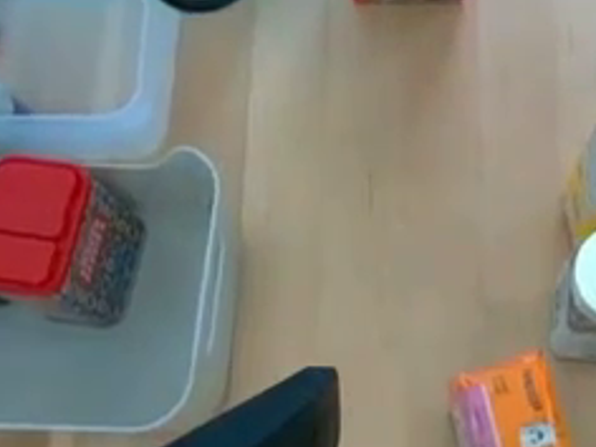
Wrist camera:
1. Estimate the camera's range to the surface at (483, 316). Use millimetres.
roughly 449 mm
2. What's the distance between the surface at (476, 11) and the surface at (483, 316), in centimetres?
roughly 20.0 cm
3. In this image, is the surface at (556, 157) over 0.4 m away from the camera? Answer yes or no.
yes
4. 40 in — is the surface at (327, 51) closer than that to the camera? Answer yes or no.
yes
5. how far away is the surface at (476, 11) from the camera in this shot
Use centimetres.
roughly 51.6 cm
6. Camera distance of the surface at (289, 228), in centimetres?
roughly 48.6 cm
